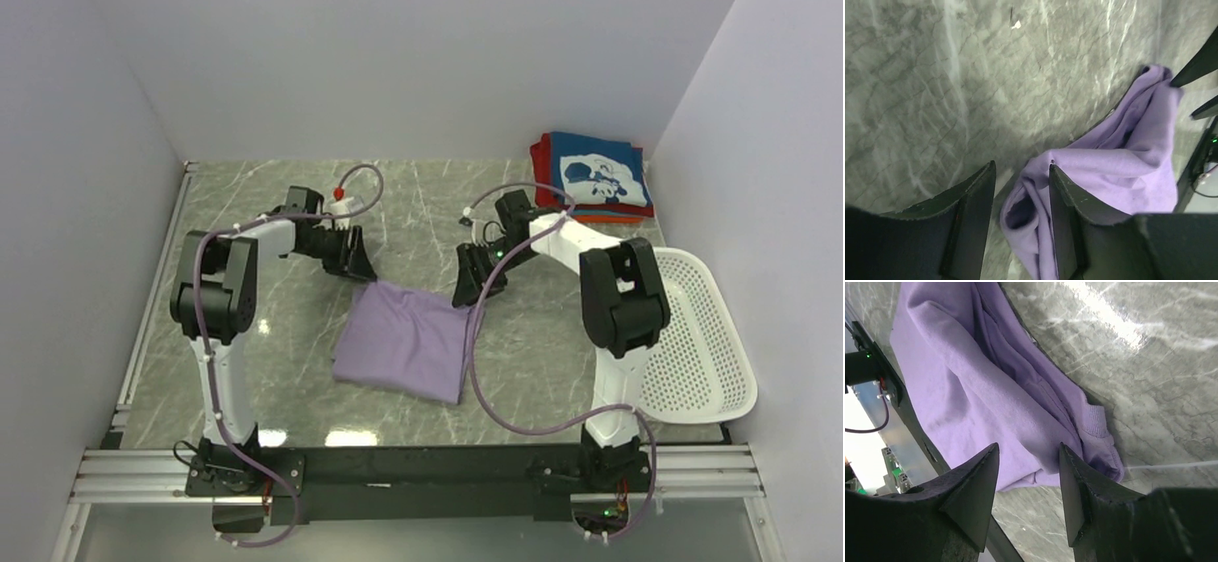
Prompt: Between the shirt at column 1119, row 169 and pixel column 1190, row 34, what's closest to the camera?
Response: the shirt at column 1119, row 169

Prompt: Can you tell how far pixel column 1140, row 201 is from the camera?
Response: about 24.7 cm

Prompt: From this vantage point, how far off is pixel column 865, row 34?
Response: about 9.7 cm

Prompt: Work out how far pixel column 1119, row 106 is from the camera's viewpoint.
Response: about 23.8 cm

Prompt: Check whether the distance from the camera to pixel column 974, row 199 exceeds 6 cm.
Response: yep

Prompt: Give the depth of pixel column 1129, row 58 relative to the camera.
Response: about 23.8 cm

